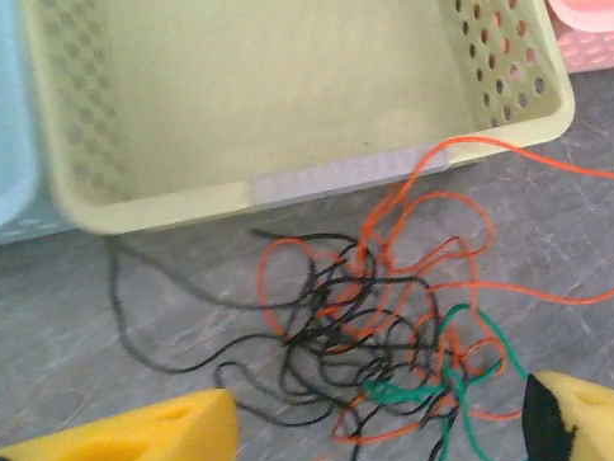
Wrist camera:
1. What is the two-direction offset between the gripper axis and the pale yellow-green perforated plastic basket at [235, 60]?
Left 3.2 inches, then up 1.1 inches.
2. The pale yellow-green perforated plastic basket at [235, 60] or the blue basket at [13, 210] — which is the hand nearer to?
The blue basket.
